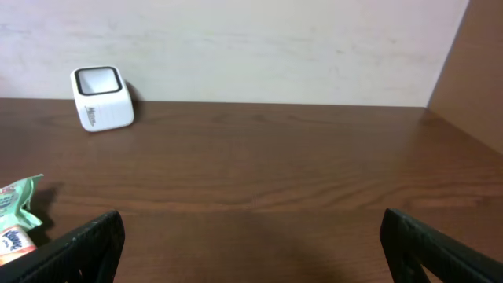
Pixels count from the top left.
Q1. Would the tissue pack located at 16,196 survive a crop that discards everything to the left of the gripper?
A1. No

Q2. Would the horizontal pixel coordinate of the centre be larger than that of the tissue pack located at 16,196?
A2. Yes

